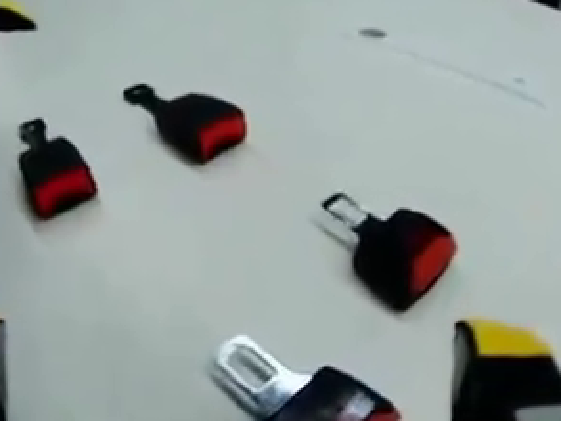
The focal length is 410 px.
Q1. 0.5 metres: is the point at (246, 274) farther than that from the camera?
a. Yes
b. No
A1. b

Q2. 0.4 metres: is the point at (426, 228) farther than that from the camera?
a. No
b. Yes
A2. a

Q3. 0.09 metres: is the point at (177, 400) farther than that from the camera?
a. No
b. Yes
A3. b

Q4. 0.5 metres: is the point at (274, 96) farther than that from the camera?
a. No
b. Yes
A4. a

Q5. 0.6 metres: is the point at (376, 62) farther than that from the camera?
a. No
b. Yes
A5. a

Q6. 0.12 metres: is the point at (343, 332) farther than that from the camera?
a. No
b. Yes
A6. b

